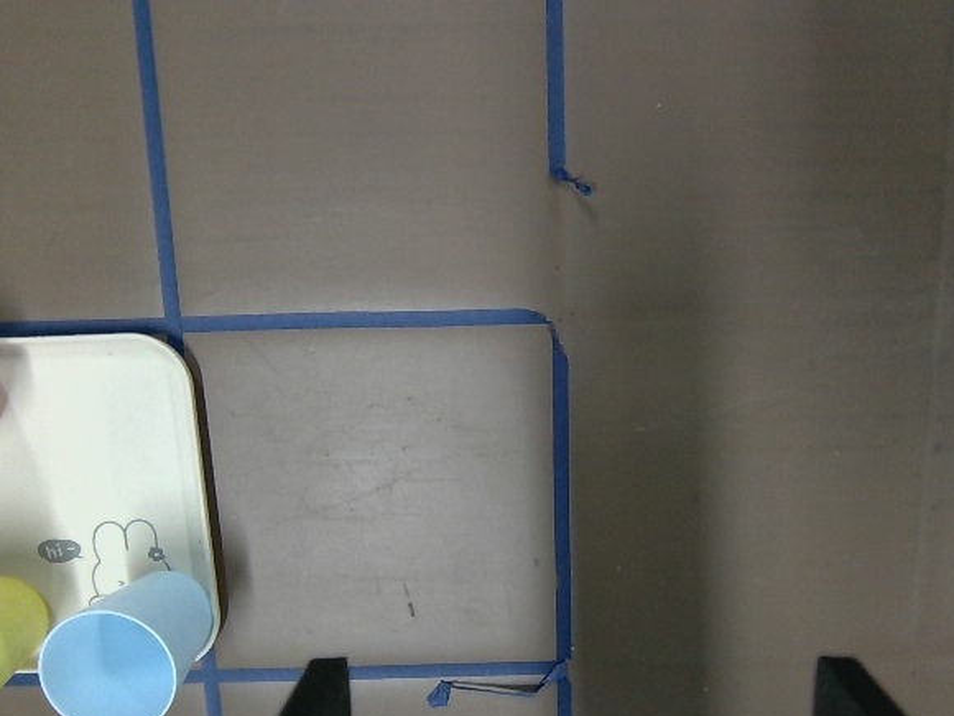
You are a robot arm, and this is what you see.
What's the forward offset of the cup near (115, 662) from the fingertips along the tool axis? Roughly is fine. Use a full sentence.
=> The cup near (115, 662) lies ahead of the gripper tips, along the gripper axis, by 30 centimetres.
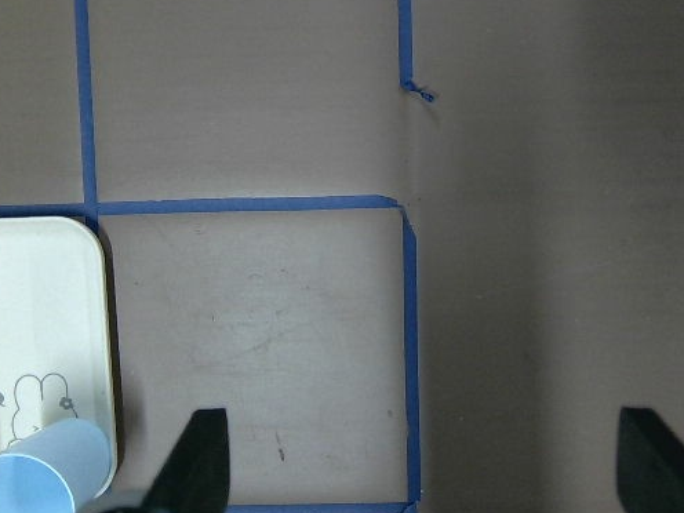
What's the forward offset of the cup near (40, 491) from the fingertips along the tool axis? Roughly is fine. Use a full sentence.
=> The cup near (40, 491) lies ahead of the gripper tips, along the gripper axis, by 29 centimetres.
